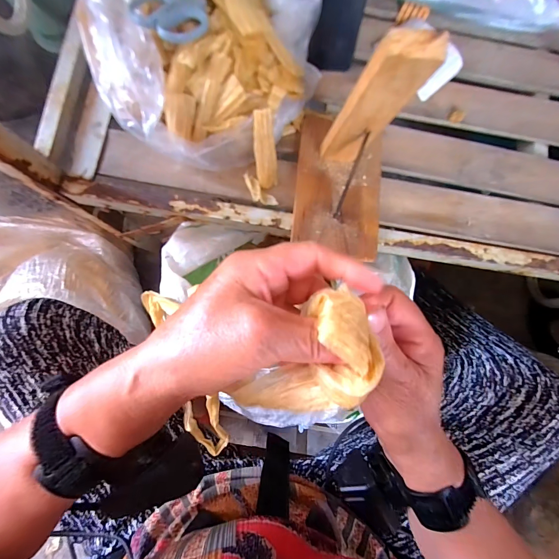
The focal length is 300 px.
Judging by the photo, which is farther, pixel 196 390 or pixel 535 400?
pixel 535 400

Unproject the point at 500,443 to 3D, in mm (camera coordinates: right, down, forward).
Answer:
(237, 176, 321)

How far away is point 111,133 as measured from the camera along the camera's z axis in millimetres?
356

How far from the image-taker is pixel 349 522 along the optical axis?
317mm

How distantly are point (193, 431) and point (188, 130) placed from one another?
34.3cm

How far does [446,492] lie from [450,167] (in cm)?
36.2

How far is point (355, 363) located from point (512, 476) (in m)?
0.323

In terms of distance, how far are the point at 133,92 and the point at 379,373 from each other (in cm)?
32.8

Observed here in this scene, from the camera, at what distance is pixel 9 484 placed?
6.47 inches

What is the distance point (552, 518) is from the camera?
1.179ft

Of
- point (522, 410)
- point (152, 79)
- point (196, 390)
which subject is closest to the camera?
point (196, 390)

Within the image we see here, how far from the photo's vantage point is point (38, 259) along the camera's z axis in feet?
1.671

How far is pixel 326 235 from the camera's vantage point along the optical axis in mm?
348

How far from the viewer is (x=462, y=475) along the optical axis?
20.7cm

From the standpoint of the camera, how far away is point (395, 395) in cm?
17.8

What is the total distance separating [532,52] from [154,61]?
51.5cm

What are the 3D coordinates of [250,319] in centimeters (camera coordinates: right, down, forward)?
(-1.3, 1.9, 14.1)

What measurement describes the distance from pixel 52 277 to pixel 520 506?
0.751 meters

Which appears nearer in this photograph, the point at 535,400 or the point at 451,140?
the point at 535,400

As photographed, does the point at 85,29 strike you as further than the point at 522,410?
No

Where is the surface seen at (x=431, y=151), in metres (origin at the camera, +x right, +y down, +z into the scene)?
(0.196, -0.165, 0.386)

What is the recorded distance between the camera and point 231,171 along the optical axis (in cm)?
36.1

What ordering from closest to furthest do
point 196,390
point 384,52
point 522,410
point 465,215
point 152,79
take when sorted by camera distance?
point 196,390, point 384,52, point 152,79, point 522,410, point 465,215
